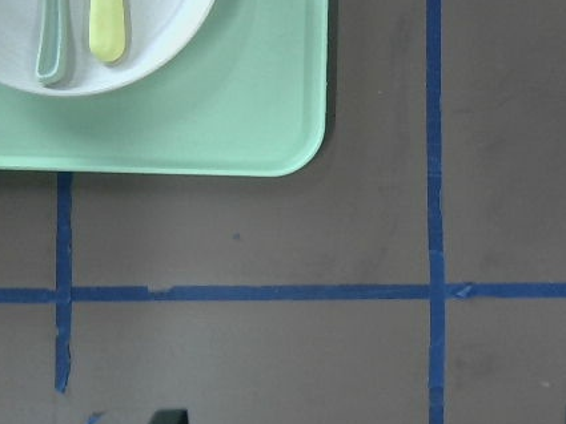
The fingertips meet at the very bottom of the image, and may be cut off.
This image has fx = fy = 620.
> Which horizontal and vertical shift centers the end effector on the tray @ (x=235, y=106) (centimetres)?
I'd say 7.6 cm to the left and 9.2 cm up.
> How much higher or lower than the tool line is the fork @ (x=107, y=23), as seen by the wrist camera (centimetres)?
Target offset 14.5 cm up.
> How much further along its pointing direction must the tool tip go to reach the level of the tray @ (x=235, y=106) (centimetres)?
Around 26.0 cm to go.
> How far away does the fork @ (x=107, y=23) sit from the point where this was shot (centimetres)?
Roughly 39.7 cm from the viewpoint.
